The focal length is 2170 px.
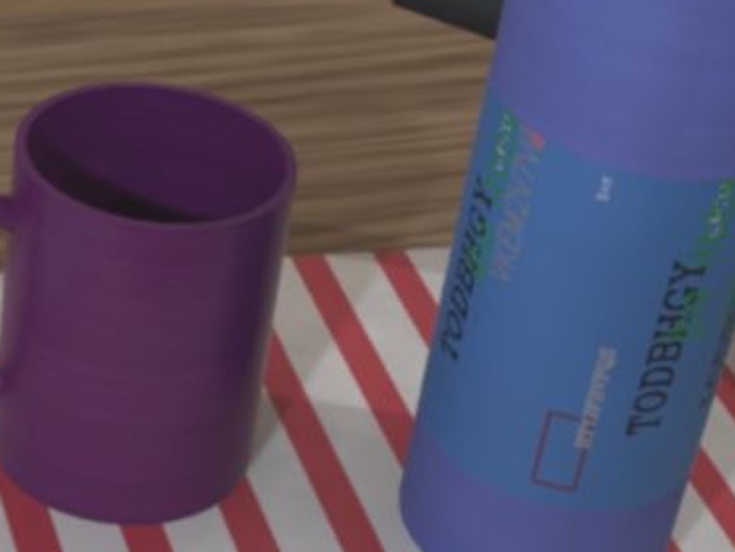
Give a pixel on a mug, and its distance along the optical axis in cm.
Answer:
(119, 300), 61.4 cm

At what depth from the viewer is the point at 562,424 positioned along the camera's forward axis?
24.36 inches

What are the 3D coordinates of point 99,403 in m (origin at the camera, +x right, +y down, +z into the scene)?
(-0.077, 0.037, 0.635)

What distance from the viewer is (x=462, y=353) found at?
63.1 cm

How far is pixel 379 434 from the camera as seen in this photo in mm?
716

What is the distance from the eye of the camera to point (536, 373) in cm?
61.3

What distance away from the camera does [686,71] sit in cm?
55.4

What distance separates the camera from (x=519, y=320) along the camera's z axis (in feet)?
1.99

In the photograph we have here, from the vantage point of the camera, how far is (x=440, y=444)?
0.65 metres

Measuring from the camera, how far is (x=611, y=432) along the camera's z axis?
2.033 ft
